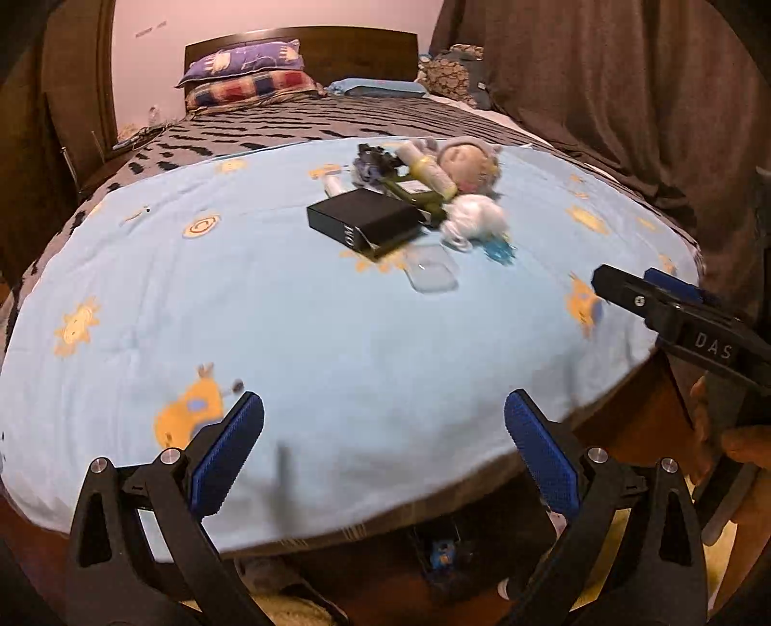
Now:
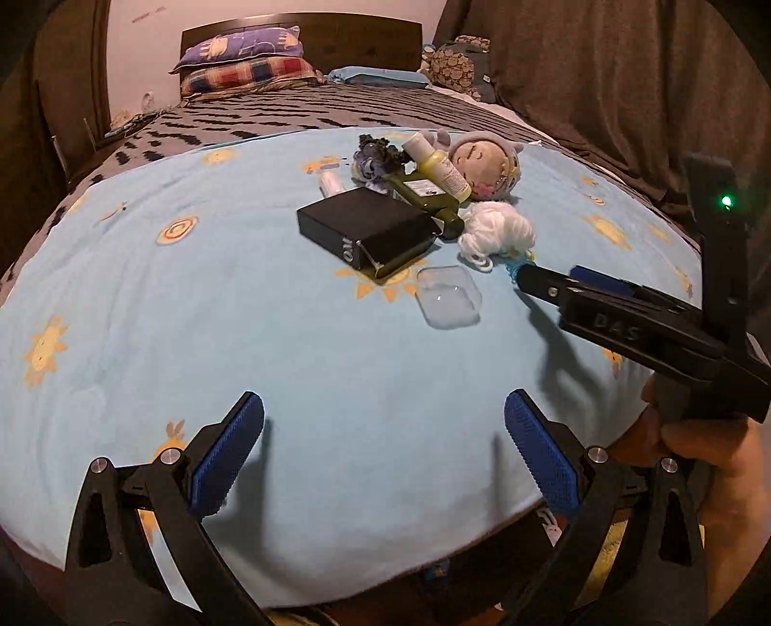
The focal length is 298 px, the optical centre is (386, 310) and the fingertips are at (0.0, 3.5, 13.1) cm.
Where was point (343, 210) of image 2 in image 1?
[345, 206]
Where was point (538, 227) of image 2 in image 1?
[515, 217]
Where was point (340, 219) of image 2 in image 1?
[342, 213]
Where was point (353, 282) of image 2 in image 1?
[354, 261]
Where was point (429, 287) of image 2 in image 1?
[416, 263]
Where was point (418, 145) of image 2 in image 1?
[408, 151]
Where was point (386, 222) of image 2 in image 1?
[381, 214]
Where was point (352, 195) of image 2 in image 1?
[353, 194]
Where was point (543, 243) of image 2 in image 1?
[522, 230]
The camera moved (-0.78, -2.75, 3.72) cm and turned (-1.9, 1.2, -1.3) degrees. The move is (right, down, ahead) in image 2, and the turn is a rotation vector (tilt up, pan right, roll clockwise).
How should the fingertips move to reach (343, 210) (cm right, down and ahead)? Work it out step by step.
Same point in image 1: (345, 206)
Lens distortion: too large to triangulate
Estimated depth ≈ 20.7 cm
Right of the camera ≈ -3.1 cm
Down from the camera ≈ -7.3 cm
Offset = (right, down, depth) − fingertips = (-3.1, -7.3, 20.7) − (0.0, 3.5, 13.1) = (-3.1, -10.8, 7.6) cm
Between the fingers? no
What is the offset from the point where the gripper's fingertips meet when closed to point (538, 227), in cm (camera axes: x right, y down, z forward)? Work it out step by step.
Same point in image 1: (515, 217)
Lens distortion: too large to triangulate
Estimated depth ≈ 25.8 cm
Right of the camera ≈ 14.9 cm
Down from the camera ≈ -8.2 cm
Offset = (right, down, depth) − fingertips = (14.9, -8.2, 25.8) − (0.0, 3.5, 13.1) = (14.9, -11.7, 12.7) cm
Between the fingers? no
